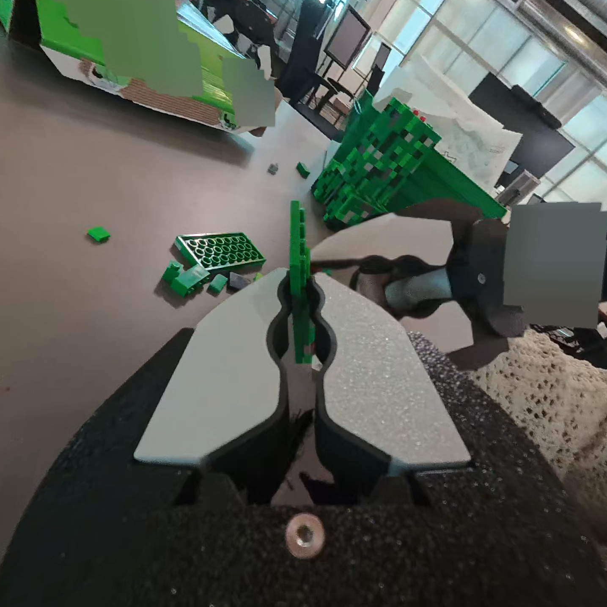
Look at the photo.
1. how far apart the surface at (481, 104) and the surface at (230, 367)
621.2 centimetres
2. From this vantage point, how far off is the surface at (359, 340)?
9.2 centimetres
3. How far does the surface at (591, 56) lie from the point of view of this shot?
469.6 centimetres
